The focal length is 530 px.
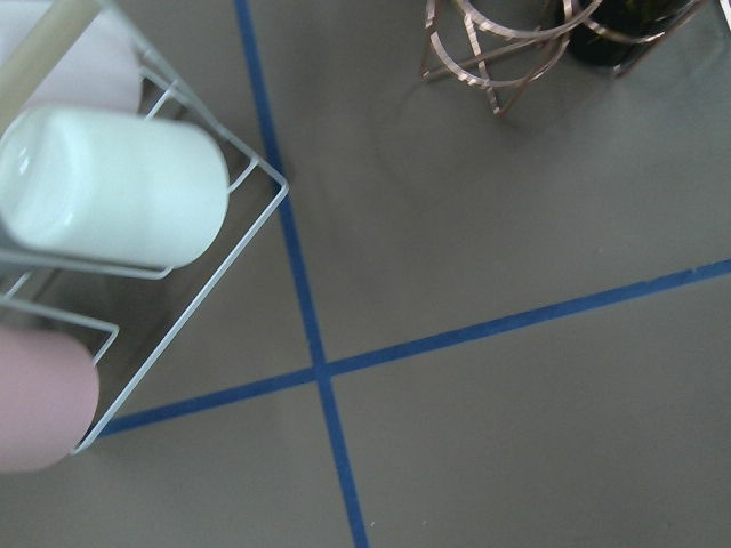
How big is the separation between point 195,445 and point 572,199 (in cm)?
31.3

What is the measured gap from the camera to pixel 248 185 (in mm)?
374

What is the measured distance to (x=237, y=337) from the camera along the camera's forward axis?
0.37 metres

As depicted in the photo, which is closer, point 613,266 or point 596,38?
point 596,38

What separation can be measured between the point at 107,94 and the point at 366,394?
0.24 m

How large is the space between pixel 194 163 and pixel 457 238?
18.6 cm

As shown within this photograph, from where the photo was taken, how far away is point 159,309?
37.1cm

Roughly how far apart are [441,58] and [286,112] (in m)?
0.12

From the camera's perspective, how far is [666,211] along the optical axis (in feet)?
1.22

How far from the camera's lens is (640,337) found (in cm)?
36.7

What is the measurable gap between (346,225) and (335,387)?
0.371ft

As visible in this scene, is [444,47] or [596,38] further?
[444,47]

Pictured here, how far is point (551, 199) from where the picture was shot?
0.37 metres

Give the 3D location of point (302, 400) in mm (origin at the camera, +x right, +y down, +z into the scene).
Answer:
(-44, 85, 367)

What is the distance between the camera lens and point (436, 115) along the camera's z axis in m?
0.38

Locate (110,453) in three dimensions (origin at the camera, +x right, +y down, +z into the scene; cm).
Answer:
(-17.7, 12.2, 36.6)

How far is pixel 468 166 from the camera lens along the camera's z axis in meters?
0.37

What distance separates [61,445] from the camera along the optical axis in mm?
290

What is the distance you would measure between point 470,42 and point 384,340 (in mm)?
219

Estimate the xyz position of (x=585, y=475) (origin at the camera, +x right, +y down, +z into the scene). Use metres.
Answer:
(0.150, 0.136, 0.363)
